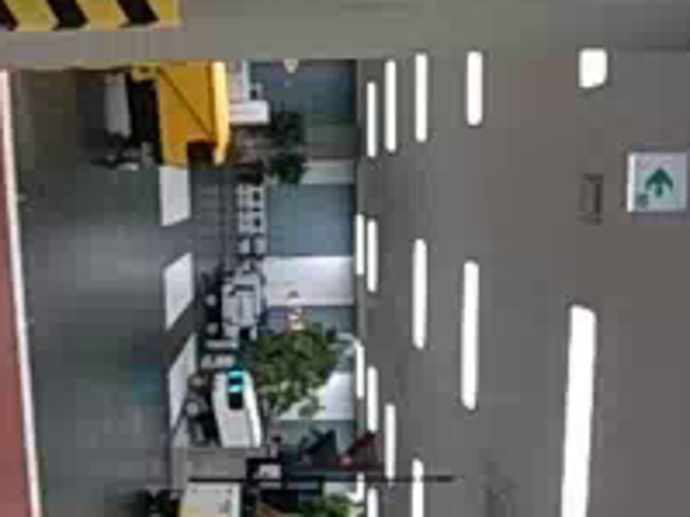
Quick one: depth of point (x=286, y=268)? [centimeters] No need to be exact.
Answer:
1032
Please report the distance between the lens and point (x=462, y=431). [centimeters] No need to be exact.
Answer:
698
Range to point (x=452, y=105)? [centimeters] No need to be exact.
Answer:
736
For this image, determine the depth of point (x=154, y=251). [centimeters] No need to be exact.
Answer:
623
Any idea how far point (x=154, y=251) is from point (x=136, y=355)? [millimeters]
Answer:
1164
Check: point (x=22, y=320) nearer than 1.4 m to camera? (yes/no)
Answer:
No
